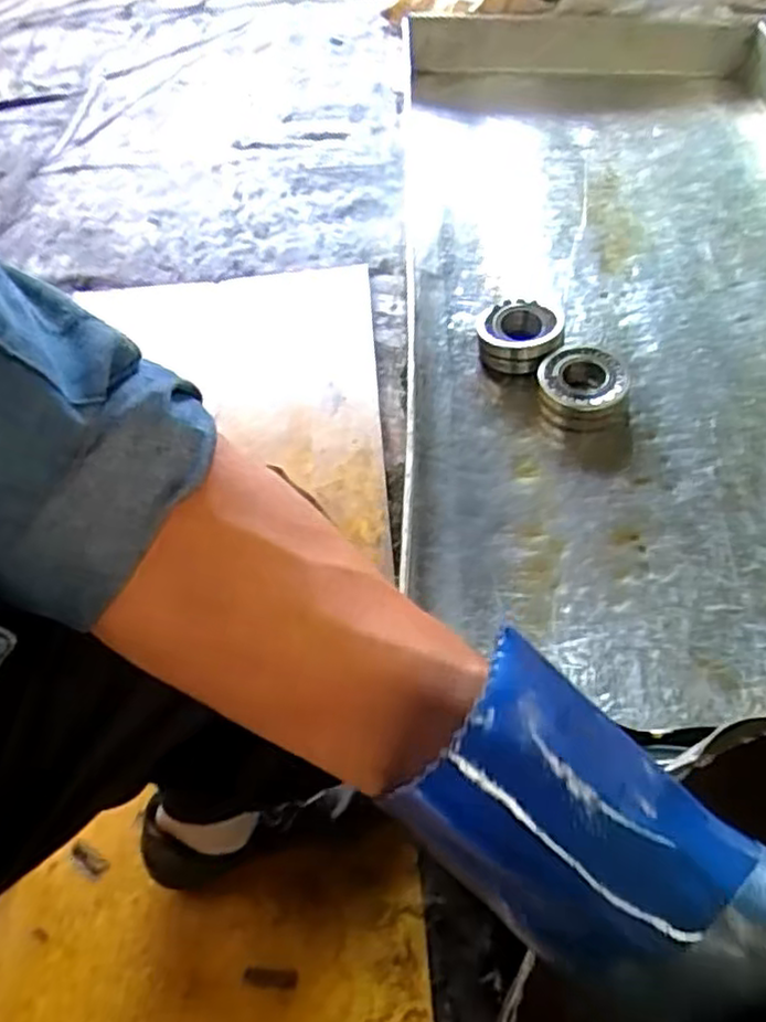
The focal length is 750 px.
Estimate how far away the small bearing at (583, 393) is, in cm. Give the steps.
Edges: (537, 384), (630, 384)
Physical span ~ 12.6 cm
Span in pixels = 630 - 537 = 93 px
Distance from the camera = focal length * physical span / span in pixels = 750 * 12.6 / 93 = 101.6 cm
